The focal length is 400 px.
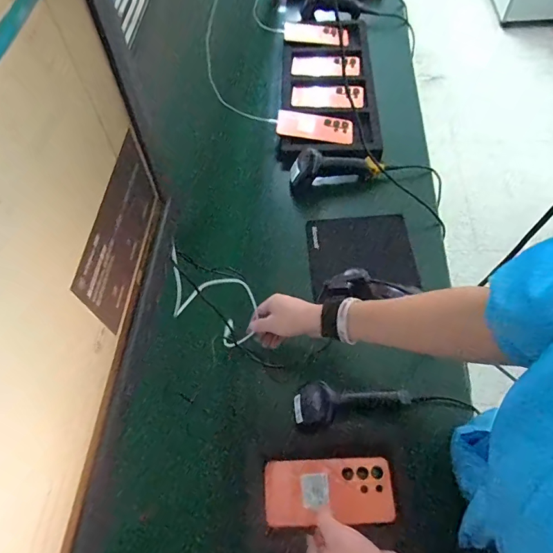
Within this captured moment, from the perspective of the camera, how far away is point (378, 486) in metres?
0.536

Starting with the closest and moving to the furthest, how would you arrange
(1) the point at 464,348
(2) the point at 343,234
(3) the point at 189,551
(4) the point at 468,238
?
1. (1) the point at 464,348
2. (3) the point at 189,551
3. (2) the point at 343,234
4. (4) the point at 468,238

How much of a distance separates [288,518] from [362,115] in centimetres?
79.6

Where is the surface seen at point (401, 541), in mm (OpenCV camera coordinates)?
(160, 338, 511)

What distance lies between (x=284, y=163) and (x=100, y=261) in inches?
29.36

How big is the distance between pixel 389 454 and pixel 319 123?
67.6 cm

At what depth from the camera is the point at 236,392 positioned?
2.022 feet

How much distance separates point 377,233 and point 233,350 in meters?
0.386

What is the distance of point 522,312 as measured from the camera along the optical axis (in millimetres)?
342

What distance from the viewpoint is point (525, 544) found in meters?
0.300

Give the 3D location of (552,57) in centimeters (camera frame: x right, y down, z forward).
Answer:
(130.8, -104.2, 190.2)

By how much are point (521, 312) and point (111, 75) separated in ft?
1.146

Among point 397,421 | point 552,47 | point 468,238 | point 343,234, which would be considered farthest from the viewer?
point 552,47

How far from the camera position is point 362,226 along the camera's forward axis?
2.697 ft

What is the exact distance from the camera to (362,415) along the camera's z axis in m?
0.577

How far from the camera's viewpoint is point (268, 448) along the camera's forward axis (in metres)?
0.573

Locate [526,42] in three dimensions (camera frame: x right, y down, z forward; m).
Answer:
(1.188, -1.112, 1.907)

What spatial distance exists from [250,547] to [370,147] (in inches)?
29.28

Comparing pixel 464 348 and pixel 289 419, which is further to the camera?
pixel 289 419

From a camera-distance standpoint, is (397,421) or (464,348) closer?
(464,348)

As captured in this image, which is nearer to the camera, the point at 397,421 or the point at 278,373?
the point at 397,421

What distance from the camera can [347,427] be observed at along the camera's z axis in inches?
22.53

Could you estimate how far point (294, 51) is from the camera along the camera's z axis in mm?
1013
